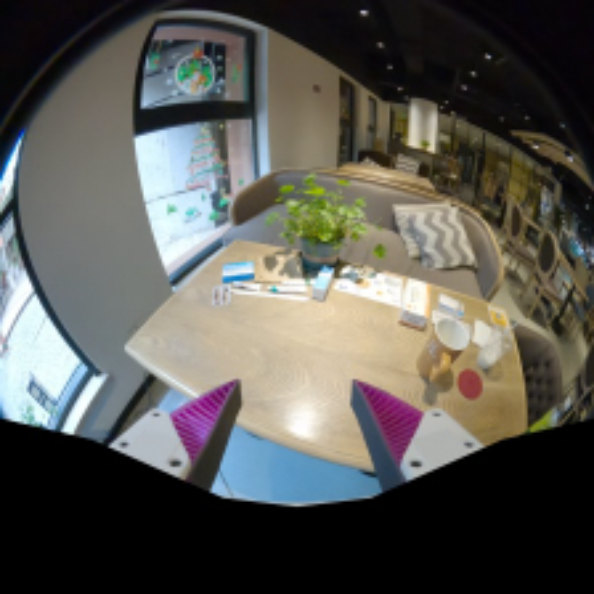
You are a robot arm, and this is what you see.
Compare the depth of the pale wooden table at (298, 346) and the striped cushion at (438, 239); which is closer to the camera?

pale wooden table

The pale wooden table at (298, 346) is how far from the striped cushion at (438, 239) in centimetres? Just the number.

114.4

Estimate the camera's range to the leafy green potted plant at (324, 218). (Unit: centimetres) Just the number.

64.9

How much farther than point (250, 428) is the grey sofa at (399, 234) from the camera in centimetres? Just the number.

106.6

If you measured straight from point (483, 359) to point (250, 428) with a ruler, what would you get in centimetres? Just the number.

60.5

Point (483, 359) is how far from the camera in centimetres? Just the number.

45.3

